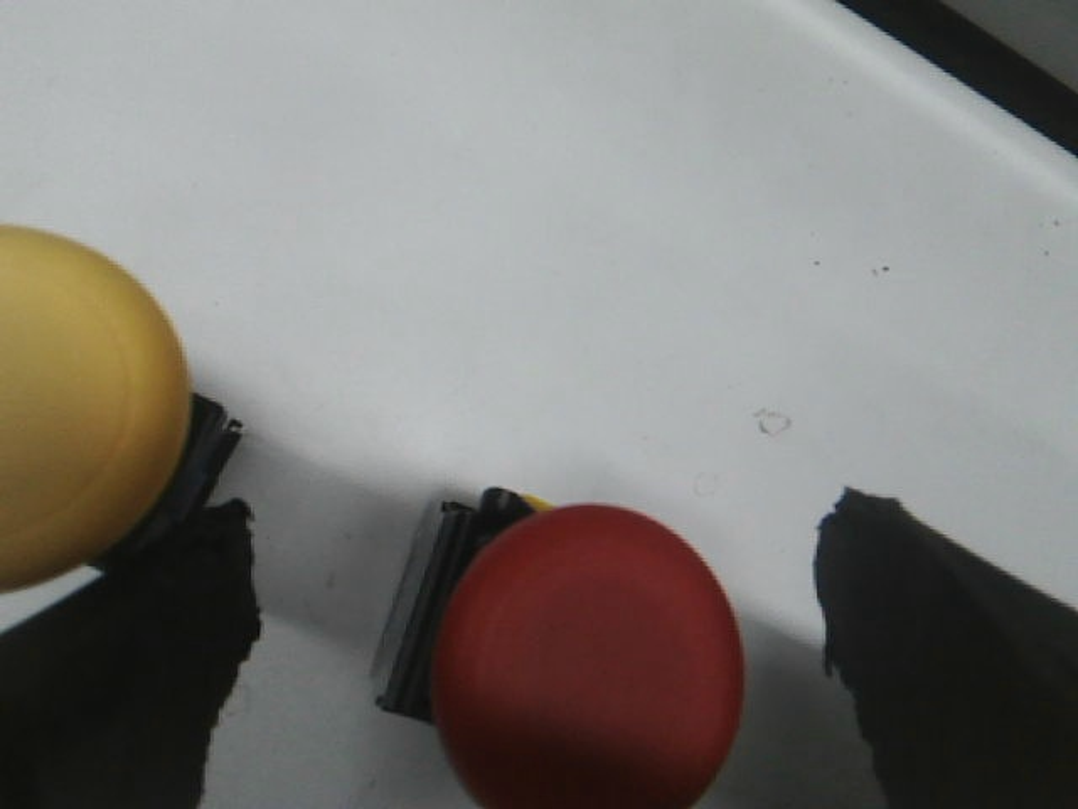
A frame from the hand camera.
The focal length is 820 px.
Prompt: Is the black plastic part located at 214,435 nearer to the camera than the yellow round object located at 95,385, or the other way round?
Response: The yellow round object.

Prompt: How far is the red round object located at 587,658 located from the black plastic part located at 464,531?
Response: Around 1.7 inches.

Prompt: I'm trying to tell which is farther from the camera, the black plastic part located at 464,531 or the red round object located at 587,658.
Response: The black plastic part.

